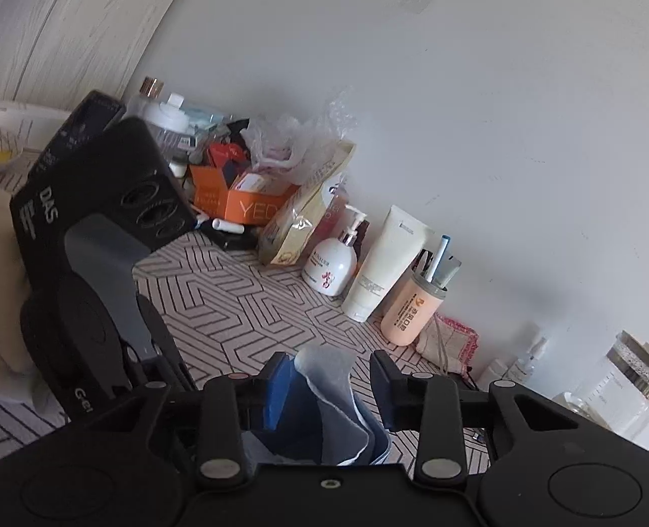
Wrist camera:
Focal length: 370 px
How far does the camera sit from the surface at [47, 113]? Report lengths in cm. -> roughly 48.7 centimeters
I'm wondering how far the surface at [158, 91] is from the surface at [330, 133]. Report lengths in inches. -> roughly 12.2 inches
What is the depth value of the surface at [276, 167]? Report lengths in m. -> roughly 0.593 meters
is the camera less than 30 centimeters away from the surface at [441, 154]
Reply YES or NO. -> NO
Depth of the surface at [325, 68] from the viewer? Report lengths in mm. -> roughly 724 millimeters
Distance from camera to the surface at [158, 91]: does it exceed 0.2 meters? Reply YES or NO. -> YES
